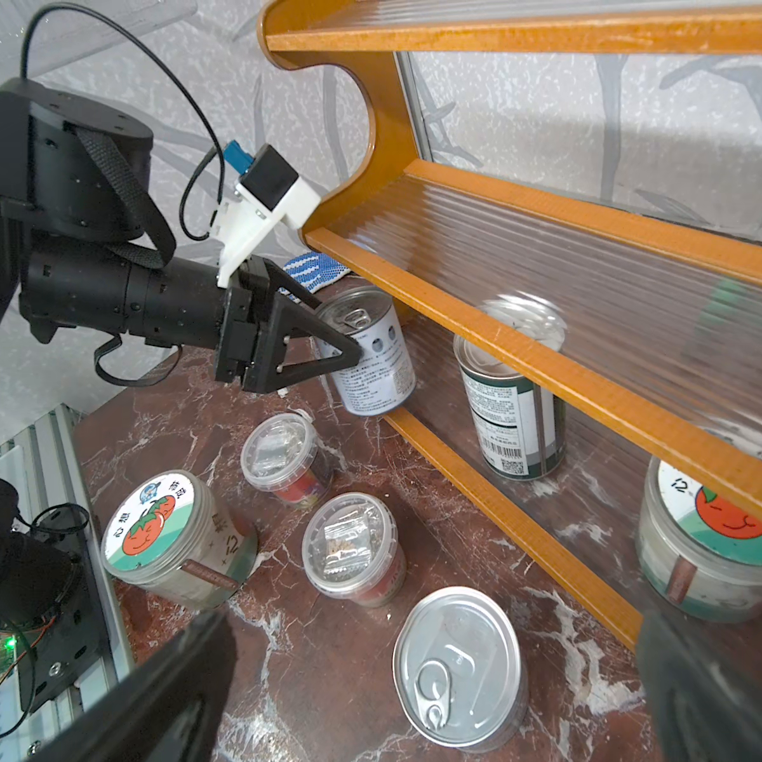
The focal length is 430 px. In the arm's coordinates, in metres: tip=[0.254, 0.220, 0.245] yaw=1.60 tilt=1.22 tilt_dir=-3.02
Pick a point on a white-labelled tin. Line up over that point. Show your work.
White-labelled tin: pixel (375, 360)
Going straight down, the gripper lands at: (534, 744)
Offset right in the image ≈ -0.089 m
Offset up in the image ≈ 0.237 m
Image right, in the arm's axes = (cos(yaw), sin(yaw)) = (cos(1.60), sin(1.60)) = (-0.029, 1.000)
Image up, in the arm's axes = (-sin(yaw), cos(yaw)) = (-1.000, -0.029)
Move = offset right × image right + offset up × image up = -0.089 × (-0.029, 1.000) + 0.237 × (-1.000, -0.029) = (-0.234, -0.096) m
New position = tip + move = (0.254, 0.220) + (-0.234, -0.096) = (0.020, 0.124) m
Distance to move = √((-0.234)² + (-0.096)²) = 0.253 m
Lined up before the move (within 0.02 m)? 0.253 ≥ 0.02, so no
